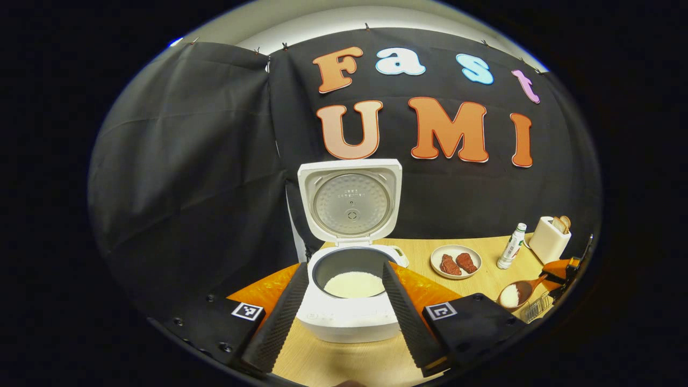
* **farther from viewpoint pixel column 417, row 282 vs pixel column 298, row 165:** pixel column 298, row 165
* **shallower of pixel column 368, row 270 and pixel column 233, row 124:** pixel column 368, row 270
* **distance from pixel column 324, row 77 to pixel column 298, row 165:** 609 mm
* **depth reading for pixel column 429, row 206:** 720 mm
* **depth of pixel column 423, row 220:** 750 mm
